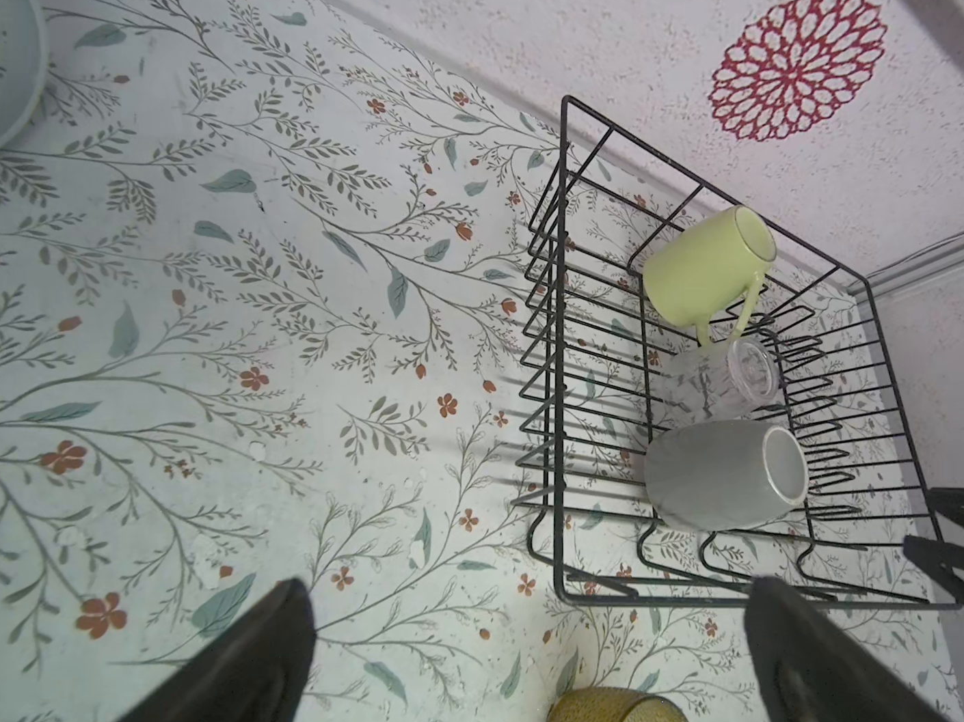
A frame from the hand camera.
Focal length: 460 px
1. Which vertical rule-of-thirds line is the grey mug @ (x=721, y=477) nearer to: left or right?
right
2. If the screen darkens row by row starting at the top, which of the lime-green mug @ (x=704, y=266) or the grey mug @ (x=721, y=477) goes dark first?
the lime-green mug
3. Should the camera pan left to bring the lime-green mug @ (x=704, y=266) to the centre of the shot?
no
